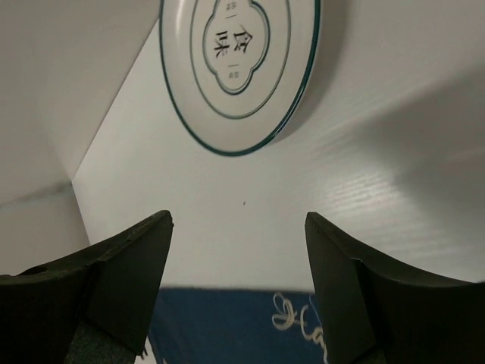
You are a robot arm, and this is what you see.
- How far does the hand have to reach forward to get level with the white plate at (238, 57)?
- 14.7 centimeters
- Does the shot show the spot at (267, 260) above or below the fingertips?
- below
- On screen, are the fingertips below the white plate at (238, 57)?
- yes
